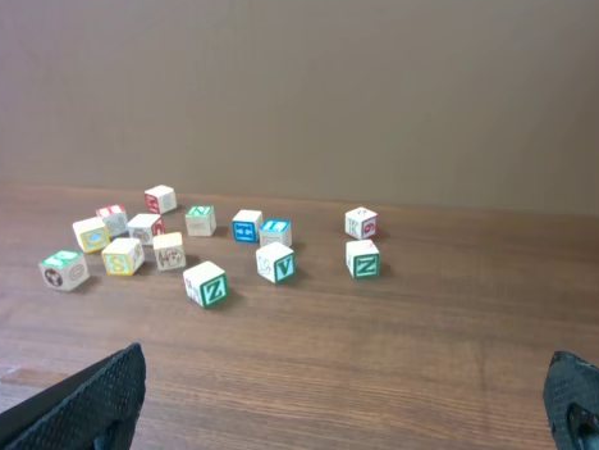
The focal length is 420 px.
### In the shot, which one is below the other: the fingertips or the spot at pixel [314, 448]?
The spot at pixel [314, 448].

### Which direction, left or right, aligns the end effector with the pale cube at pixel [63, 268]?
Left.

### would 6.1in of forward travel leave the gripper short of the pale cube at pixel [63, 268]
Yep.

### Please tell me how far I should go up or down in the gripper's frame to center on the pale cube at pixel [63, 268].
Down: 6.0in.

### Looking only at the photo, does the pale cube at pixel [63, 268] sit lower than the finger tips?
Nope.

